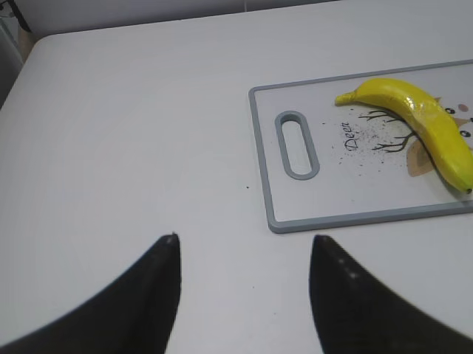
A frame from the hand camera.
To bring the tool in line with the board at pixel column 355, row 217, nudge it right.
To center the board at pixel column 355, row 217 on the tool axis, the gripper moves 0.115 m right and 0.107 m down.
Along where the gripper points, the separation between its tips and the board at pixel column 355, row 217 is 0.228 m.
